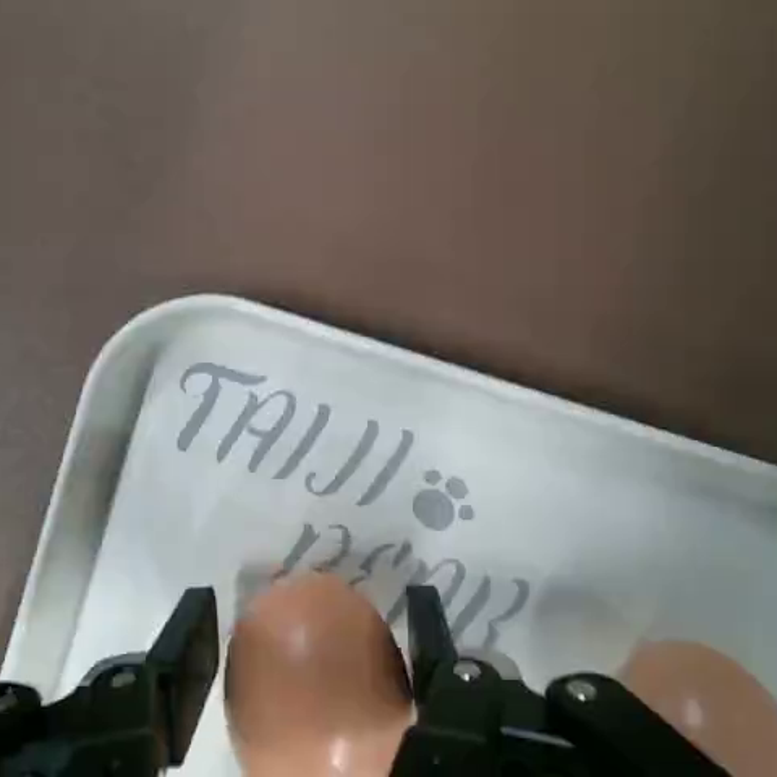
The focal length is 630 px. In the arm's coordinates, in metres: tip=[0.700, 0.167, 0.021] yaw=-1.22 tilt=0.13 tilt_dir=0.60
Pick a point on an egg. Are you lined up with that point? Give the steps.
Egg: at (318, 680)
Going straight down, the gripper lands at: (315, 610)
Error right in the picture ≈ 0.004 m
Error up in the picture ≈ -0.005 m
Picture right, in the arm's axes = (cos(yaw), sin(yaw)) = (cos(-1.22), sin(-1.22)) = (0.344, -0.939)
Picture up, in the arm's axes = (-sin(yaw), cos(yaw)) = (0.939, 0.344)
Move = error right * picture right + error up * picture up = 0.004 * (0.344, -0.939) + (-0.005) * (0.939, 0.344) = (-0.003, -0.005) m
Goal = tip + move = (0.700, 0.167) + (-0.003, -0.005) = (0.697, 0.162) m
Length of the move = sqrt((-0.003)^2 + (-0.005)^2) = 0.006 m
Lined up (within 0.02 m)? 0.006 < 0.02, so yes
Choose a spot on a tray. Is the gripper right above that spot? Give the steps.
Tray: at (253, 441)
Going straight down, the gripper lands at: (315, 610)
Error right in the picture ≈ -0.016 m
Error up in the picture ≈ 0.042 m
Picture right, in the arm's axes = (cos(yaw), sin(yaw)) = (cos(-1.22), sin(-1.22)) = (0.344, -0.939)
Picture up, in the arm's axes = (-sin(yaw), cos(yaw)) = (0.939, 0.344)
Move = error right * picture right + error up * picture up = -0.016 * (0.344, -0.939) + 0.042 * (0.939, 0.344) = (0.034, 0.029) m
Goal = tip + move = (0.700, 0.167) + (0.034, 0.029) = (0.734, 0.196) m
Length of the move = sqrt(0.034^2 + 0.029^2) = 0.045 m
Lined up (within 0.02 m)? 0.045 >= 0.02, so no
